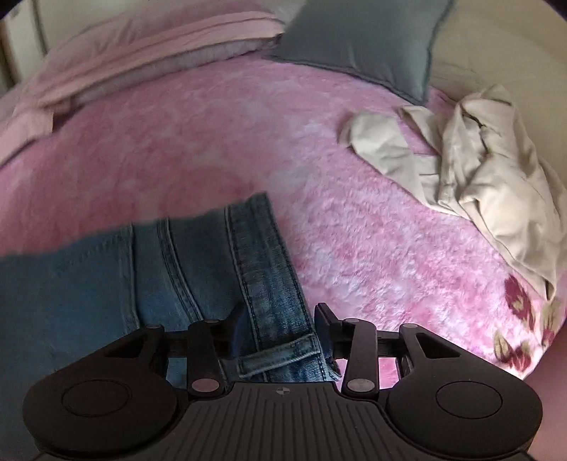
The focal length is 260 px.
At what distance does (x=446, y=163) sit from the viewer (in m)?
0.278

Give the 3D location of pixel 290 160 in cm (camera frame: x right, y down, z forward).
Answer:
(0.6, -10.6, 31.9)

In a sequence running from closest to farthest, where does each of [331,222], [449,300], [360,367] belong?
[360,367] → [449,300] → [331,222]

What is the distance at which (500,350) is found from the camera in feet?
0.525

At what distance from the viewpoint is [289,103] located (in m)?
0.417

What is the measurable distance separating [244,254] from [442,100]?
0.563m

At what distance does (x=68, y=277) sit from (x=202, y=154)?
0.231 metres

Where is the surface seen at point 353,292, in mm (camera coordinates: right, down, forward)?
(55, 38, 208)

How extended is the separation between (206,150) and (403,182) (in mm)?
256

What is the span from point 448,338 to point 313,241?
0.147 meters

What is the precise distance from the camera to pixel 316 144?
0.343 metres

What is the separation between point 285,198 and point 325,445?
0.830 ft

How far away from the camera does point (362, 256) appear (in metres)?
0.231

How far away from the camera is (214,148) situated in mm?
339

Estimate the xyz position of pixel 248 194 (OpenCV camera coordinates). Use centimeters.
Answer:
(-3.9, -5.5, 28.2)

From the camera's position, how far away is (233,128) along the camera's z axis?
1.210 ft

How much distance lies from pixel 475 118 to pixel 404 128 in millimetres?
124

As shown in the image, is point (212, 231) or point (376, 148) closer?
point (212, 231)

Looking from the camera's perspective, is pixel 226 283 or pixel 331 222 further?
pixel 331 222

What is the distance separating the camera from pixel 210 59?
0.568m

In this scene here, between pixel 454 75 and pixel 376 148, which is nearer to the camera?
pixel 376 148

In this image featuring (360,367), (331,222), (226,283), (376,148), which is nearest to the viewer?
(360,367)

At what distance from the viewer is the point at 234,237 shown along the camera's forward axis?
168mm
